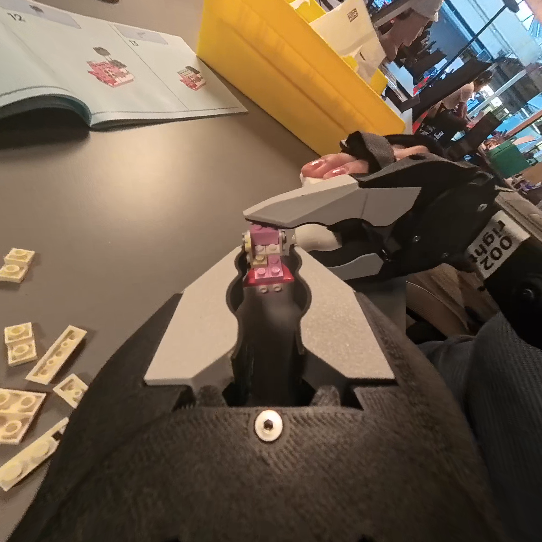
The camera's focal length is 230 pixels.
how far away is the yellow bin @ (x=293, y=73) from the camera in this shot
Answer in millimeters. A rough figure will do. Number only.
280
What's the camera depth reading for the dark table @ (x=132, y=190), in millimeters? A rough figure will do. Number only.
162
Which one is farther, camera-wise: the spot at (x=65, y=96) or the spot at (x=403, y=316)?
spot at (x=403, y=316)
Is the spot at (x=46, y=424) or the spot at (x=225, y=135) the nearer one?
spot at (x=46, y=424)
I'm trying to figure out if the spot at (x=206, y=65) or the open instruction booklet @ (x=117, y=58) is closer to the camera. Which?
open instruction booklet @ (x=117, y=58)
Given 400 mm, is the spot at (x=95, y=80) nearer the camera than that?
yes
The yellow bin @ (x=293, y=73) to the spot at (x=46, y=424), how far, in millimeters? A rough figure will do. Number only.
379
